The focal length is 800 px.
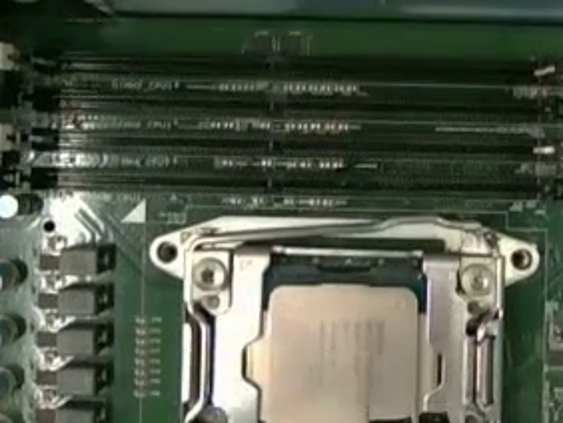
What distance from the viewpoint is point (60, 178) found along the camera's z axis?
21.6cm

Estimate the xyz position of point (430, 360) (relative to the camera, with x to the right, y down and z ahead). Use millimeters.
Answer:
(38, 38, 204)

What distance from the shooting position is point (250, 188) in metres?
0.21

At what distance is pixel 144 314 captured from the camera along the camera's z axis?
0.22 metres

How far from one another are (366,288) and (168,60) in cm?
7.9

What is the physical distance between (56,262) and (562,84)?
0.460 feet

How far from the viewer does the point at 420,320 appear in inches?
8.05

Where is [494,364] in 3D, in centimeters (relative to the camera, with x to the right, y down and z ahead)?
(5.5, 4.0, 20.5)

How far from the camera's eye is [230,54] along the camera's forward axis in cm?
21.1

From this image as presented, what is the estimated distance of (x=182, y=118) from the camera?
21.3 cm

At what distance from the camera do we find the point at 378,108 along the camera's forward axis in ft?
0.68

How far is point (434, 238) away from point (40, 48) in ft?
0.38

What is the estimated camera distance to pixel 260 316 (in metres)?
0.21

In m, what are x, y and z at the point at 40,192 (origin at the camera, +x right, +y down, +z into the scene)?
(-0.063, -0.005, 0.218)

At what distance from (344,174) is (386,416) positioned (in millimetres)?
63

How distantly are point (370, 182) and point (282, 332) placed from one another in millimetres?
45

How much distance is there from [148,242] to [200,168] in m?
0.02

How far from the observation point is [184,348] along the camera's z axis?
212mm
